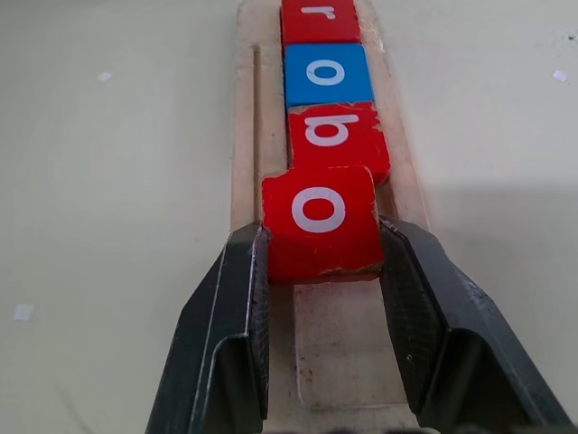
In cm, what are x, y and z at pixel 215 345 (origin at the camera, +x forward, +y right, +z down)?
(5.7, -1.1, 2.1)

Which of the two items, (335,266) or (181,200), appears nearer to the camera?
(335,266)

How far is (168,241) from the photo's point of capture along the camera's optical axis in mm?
112

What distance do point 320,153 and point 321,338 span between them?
56 mm

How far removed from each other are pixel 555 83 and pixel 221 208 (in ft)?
0.45

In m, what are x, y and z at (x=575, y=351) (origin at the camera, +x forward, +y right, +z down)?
(0.092, 0.076, 0.035)

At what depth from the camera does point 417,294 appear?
0.07 metres

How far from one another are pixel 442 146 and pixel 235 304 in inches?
3.89

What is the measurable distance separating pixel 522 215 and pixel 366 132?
56 millimetres

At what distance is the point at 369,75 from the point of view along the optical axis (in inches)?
5.38

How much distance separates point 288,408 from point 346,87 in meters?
0.10

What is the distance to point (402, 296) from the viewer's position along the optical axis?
7.5 cm

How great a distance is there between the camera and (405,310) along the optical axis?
0.239 feet

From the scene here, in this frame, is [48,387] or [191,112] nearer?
[48,387]

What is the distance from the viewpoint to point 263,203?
3.72 inches

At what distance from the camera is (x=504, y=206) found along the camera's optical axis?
113 millimetres

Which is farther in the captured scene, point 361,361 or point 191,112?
point 191,112

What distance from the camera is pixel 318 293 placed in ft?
0.33

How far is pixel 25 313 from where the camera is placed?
103 mm

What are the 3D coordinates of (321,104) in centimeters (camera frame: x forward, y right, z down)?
(12.4, 1.3, -3.9)

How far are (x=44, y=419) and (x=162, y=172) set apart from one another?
7.8 cm
